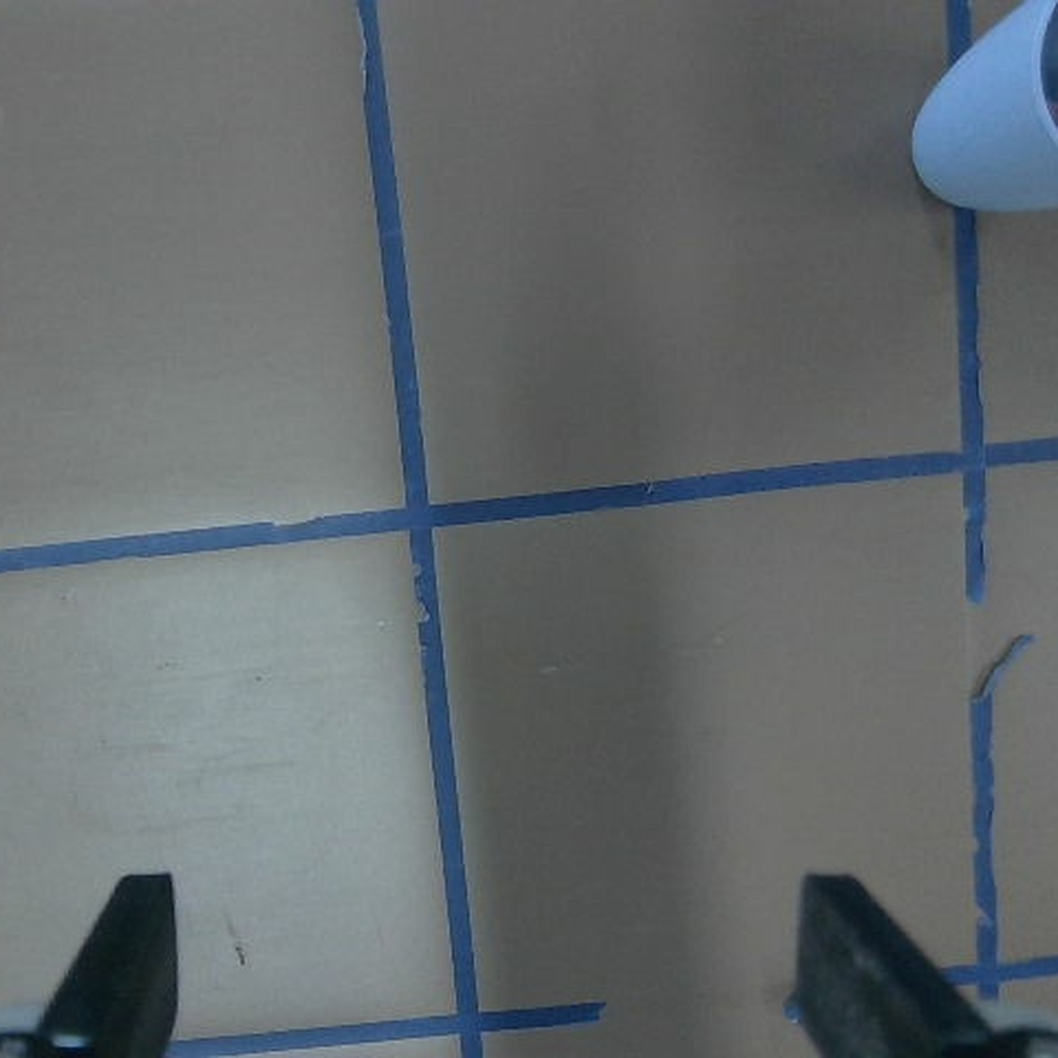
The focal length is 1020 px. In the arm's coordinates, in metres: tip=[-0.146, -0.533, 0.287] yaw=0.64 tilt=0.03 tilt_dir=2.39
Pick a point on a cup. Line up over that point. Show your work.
Cup: at (1012, 133)
Spot straight below the gripper: (438, 610)
Gap right in the picture ≈ 0.193 m
Gap up in the picture ≈ 0.173 m
Picture right, in the arm's axes = (cos(yaw), sin(yaw)) = (cos(0.64), sin(0.64)) = (0.802, 0.597)
Picture up, in the arm's axes = (-sin(yaw), cos(yaw)) = (-0.597, 0.802)
Move = gap right · picture right + gap up · picture up = 0.193 · (0.802, 0.597) + 0.173 · (-0.597, 0.802) = (0.052, 0.254) m
New position = tip + move = (-0.146, -0.533) + (0.052, 0.254) = (-0.094, -0.279) m
Length of the move = √(0.052² + 0.254²) = 0.259 m
Lined up before moving (within 0.02 m)? 0.259 ≥ 0.02, so no
